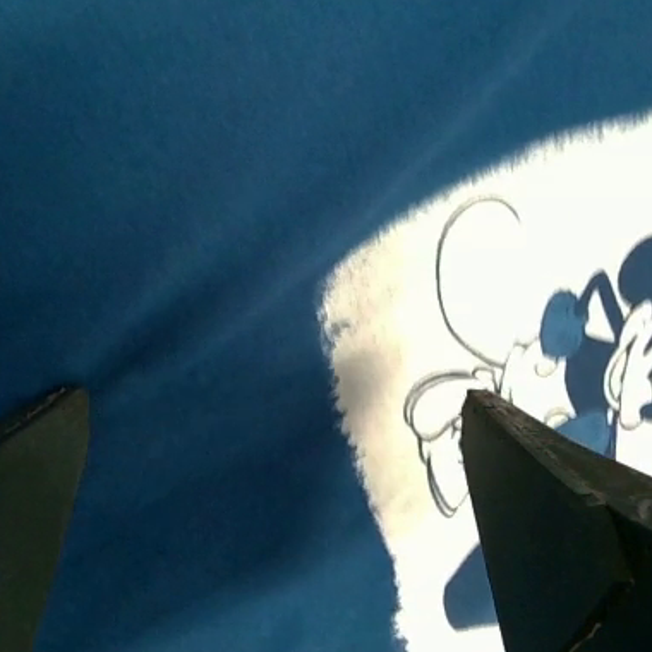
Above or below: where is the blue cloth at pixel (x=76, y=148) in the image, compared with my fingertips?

The blue cloth at pixel (x=76, y=148) appears above the fingertips in the image.

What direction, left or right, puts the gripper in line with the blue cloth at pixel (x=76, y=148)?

Left for the blue cloth at pixel (x=76, y=148).

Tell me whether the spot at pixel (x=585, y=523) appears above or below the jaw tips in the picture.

In the picture, the spot at pixel (x=585, y=523) is below the jaw tips.

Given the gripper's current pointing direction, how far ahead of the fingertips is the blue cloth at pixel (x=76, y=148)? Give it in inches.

Close to 1.1 inches.

